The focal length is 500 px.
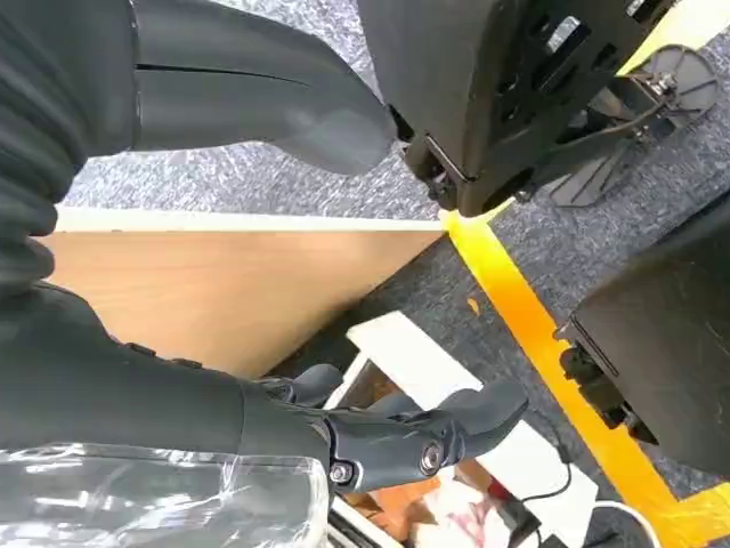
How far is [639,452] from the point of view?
50.5cm

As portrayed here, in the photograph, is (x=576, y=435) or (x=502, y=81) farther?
(x=576, y=435)

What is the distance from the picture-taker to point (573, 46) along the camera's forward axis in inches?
6.20

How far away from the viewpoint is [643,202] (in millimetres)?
498

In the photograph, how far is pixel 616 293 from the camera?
15.6 cm

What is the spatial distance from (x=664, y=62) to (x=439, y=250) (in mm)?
308

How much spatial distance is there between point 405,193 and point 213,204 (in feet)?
1.081

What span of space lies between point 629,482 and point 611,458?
0.029 metres

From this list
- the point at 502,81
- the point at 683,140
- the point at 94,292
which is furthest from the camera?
the point at 683,140

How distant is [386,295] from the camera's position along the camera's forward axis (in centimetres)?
65.2

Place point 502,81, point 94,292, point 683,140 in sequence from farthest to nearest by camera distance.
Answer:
point 683,140 > point 94,292 > point 502,81

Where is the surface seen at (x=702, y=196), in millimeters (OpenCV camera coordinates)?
(338, -77, 472)

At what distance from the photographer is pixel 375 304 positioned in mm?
659

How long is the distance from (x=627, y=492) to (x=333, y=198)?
19.73 inches

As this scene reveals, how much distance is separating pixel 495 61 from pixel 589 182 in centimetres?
42.3

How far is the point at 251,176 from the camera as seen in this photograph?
0.753 meters

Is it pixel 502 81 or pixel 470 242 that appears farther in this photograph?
pixel 470 242

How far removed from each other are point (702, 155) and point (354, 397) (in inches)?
18.27

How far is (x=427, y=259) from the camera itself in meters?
0.620

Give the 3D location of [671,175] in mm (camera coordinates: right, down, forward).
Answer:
(314, -101, 485)

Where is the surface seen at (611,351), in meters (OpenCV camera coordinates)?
(0.095, 0.030, 0.183)

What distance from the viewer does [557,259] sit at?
21.37 inches

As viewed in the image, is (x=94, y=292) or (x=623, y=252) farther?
(x=623, y=252)
